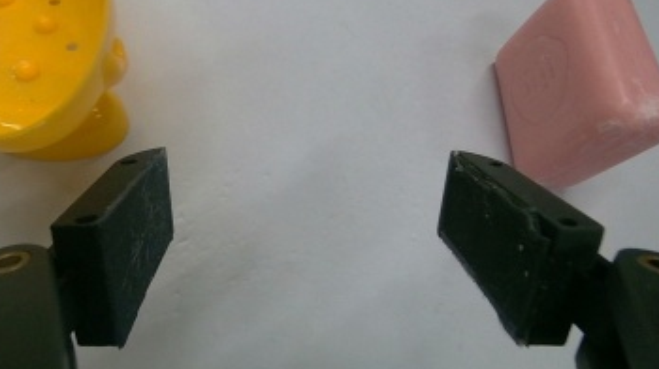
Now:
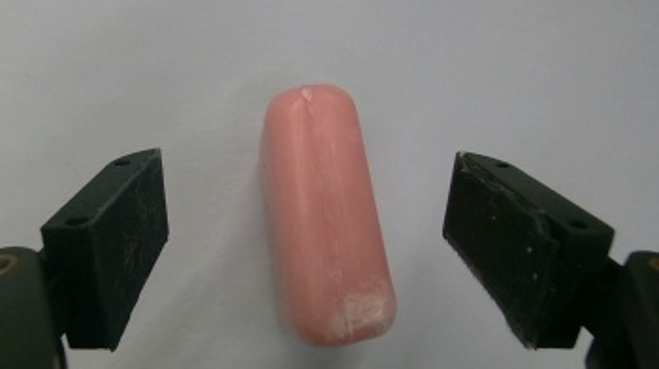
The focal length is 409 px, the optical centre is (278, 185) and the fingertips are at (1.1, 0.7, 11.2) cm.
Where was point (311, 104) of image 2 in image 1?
out of view
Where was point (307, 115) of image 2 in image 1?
out of view
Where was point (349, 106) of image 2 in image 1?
out of view
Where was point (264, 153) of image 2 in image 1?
[526, 38]
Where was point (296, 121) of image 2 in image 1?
out of view
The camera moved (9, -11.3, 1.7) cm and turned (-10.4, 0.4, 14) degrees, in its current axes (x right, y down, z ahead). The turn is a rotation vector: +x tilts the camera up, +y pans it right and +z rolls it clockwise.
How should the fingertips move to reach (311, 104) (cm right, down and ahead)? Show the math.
Match in image 1: out of view, so can't triangulate
Depth by eye: about 12.7 cm
Right of the camera = (x - centre x) * depth / focal length = (311 - 278) * 12.7 / 409 = 1.0 cm
Down from the camera = (y - centre y) * depth / focal length = (104 - 185) * 12.7 / 409 = -2.5 cm
Offset = (right, down, depth) - fingertips = (1.0, -2.5, 12.7) - (1.1, 0.7, 11.2) = (-0.1, -3.2, 1.5) cm
Between the fingers? no
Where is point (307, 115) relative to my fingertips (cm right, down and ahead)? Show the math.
Match in image 1: out of view, so can't triangulate
Depth by eye: about 12.6 cm
Right of the camera = (x - centre x) * depth / focal length = (307 - 278) * 12.6 / 409 = 0.9 cm
Down from the camera = (y - centre y) * depth / focal length = (115 - 185) * 12.6 / 409 = -2.2 cm
Offset = (right, down, depth) - fingertips = (0.9, -2.2, 12.6) - (1.1, 0.7, 11.2) = (-0.2, -2.9, 1.4) cm
Between the fingers? no
